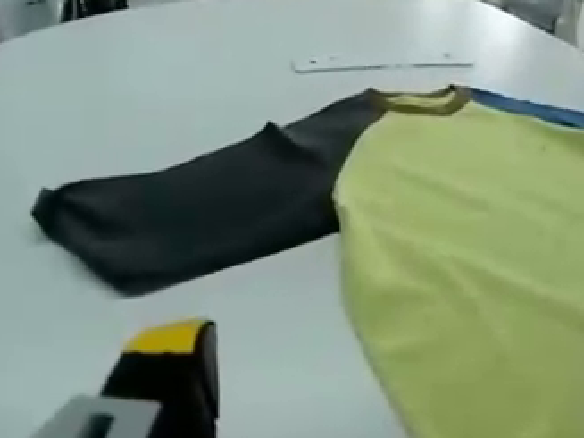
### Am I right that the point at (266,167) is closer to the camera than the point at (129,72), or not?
Yes

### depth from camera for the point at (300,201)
That's 29.6 centimetres.

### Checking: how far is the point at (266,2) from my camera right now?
Roughly 83.6 centimetres from the viewpoint.

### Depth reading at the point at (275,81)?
Its depth is about 47.4 centimetres.

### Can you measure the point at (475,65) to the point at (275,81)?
They're about 33.6 centimetres apart.

